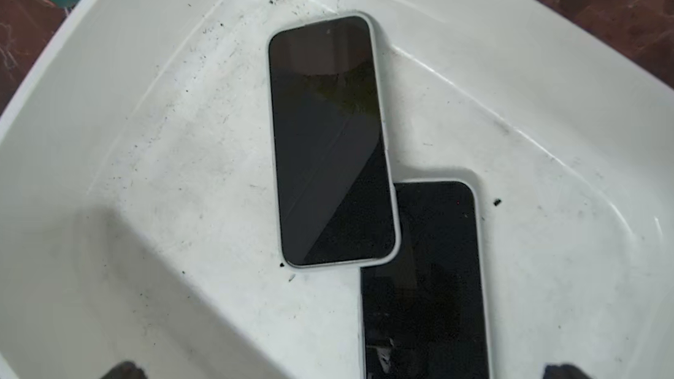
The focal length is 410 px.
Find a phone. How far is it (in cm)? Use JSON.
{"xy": [338, 206], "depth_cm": 25.0}
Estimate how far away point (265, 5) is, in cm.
29.3
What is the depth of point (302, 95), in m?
0.264
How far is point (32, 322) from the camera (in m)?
0.221
